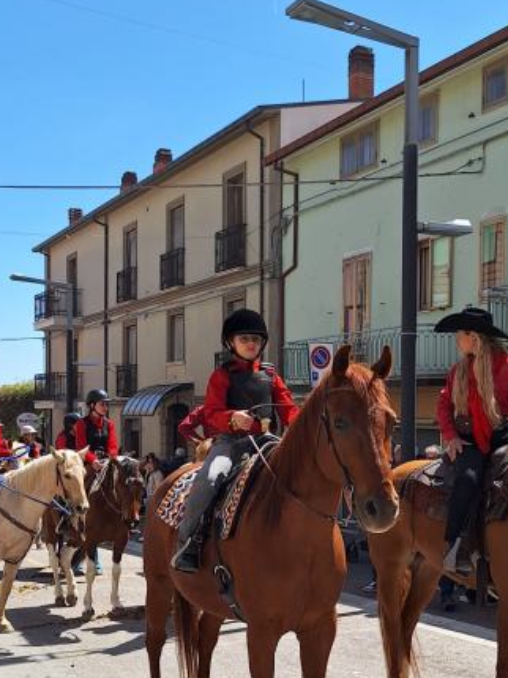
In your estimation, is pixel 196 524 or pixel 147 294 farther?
pixel 147 294

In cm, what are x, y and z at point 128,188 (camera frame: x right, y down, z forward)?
(-414, -497, 3198)

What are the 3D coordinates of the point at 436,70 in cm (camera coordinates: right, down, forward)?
(351, -515, 1830)

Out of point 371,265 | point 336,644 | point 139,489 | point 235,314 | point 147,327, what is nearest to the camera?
point 235,314

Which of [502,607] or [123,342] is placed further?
[123,342]

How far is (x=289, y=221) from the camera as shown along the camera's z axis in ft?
80.6

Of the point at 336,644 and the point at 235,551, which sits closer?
the point at 235,551

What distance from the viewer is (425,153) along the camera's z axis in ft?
62.9

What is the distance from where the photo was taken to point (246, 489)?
5.03 metres

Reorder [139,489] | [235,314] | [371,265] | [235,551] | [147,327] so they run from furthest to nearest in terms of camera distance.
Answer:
[147,327]
[371,265]
[139,489]
[235,314]
[235,551]

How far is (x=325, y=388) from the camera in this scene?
4463 mm

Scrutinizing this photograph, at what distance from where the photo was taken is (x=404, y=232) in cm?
1206

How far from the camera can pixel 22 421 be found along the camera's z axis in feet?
50.1

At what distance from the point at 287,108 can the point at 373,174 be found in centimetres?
494

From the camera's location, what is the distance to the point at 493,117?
17.3 m

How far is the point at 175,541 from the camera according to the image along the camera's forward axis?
225 inches

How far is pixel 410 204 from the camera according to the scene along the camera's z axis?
11.8 metres

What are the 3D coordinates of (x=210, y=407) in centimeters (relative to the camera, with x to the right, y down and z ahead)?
(-26, 41, 565)

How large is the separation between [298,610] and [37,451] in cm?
881

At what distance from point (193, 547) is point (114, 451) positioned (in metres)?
7.37

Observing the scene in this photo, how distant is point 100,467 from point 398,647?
5.87m

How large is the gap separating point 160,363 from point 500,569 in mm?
26923

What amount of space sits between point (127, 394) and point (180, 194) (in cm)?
781
